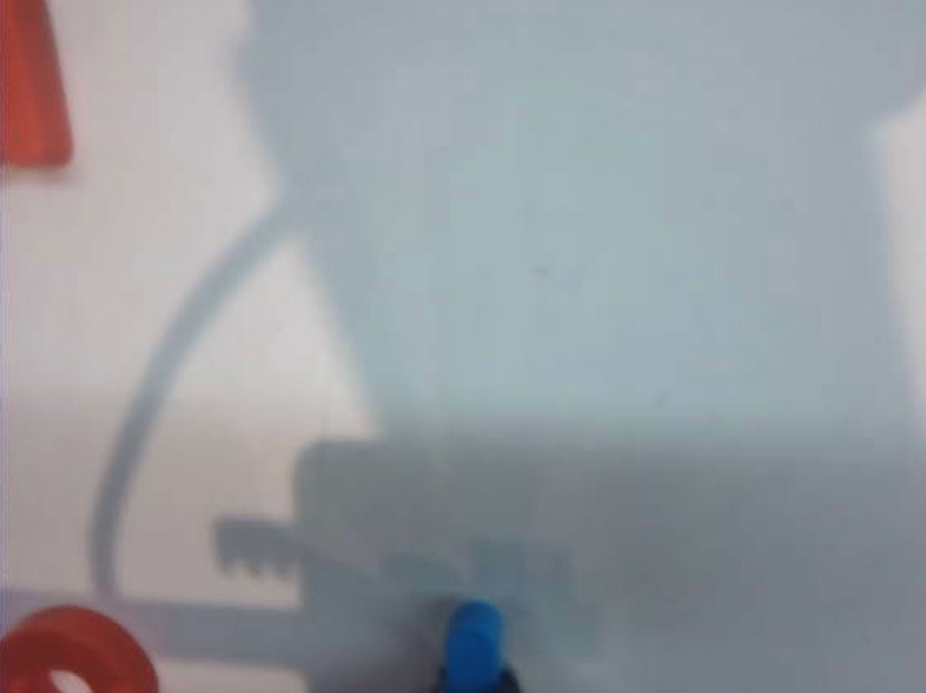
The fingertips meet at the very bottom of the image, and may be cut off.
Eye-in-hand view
Please state the horizontal and vertical adjustment that aligns the gripper's axis with the light-blue bar seen at <470, 650>.
=> Right 0.0 cm, up 0.5 cm.
